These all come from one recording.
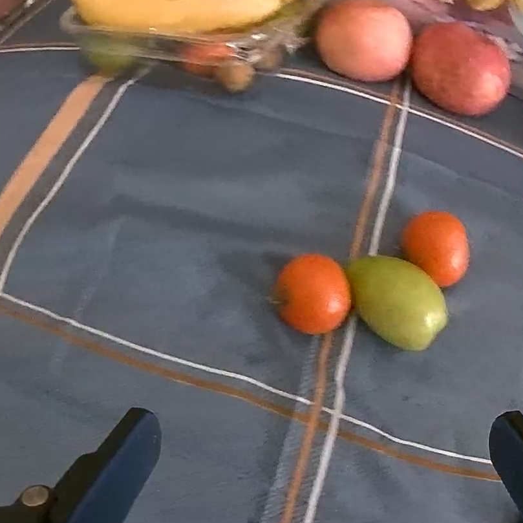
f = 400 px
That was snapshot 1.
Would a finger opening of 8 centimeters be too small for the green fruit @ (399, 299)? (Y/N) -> N.
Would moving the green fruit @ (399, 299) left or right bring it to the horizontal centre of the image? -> Left.
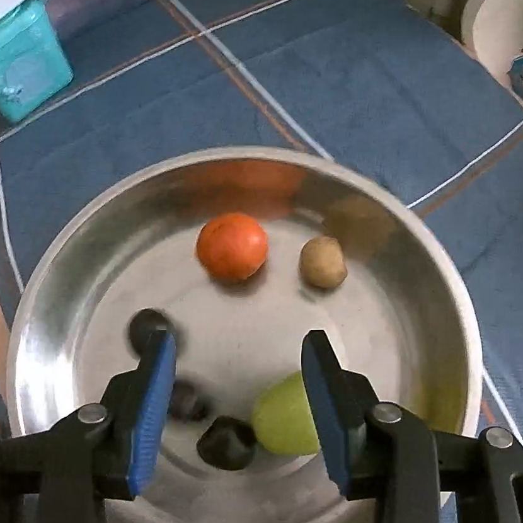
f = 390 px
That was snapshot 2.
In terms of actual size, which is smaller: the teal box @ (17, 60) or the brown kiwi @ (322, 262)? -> The brown kiwi.
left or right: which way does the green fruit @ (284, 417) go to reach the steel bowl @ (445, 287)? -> Right.
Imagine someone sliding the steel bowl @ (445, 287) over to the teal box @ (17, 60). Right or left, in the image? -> Left.
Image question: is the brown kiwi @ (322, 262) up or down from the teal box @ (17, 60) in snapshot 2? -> Down.
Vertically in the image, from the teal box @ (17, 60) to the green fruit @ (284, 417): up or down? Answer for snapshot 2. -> Down.
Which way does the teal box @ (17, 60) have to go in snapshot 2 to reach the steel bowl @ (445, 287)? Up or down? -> Down.
